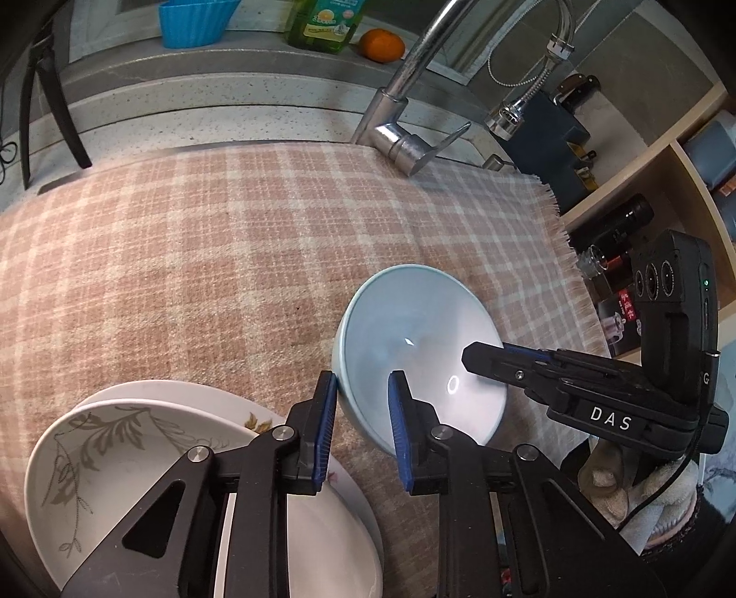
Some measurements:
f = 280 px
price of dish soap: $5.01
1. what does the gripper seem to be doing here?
it looks like it's picking up or moving a bowl by its rim, with a second gripper helping.
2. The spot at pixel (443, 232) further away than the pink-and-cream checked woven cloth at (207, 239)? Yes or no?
yes
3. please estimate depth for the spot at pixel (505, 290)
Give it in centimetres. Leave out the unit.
28.7
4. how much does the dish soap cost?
the dish soap costs $5.01.
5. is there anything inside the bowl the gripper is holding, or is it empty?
it's empty
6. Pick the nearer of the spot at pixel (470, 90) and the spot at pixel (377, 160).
spot at pixel (377, 160)
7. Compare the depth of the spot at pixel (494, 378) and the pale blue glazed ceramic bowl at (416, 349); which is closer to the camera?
spot at pixel (494, 378)
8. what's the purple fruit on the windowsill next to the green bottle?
it's orange, not purple
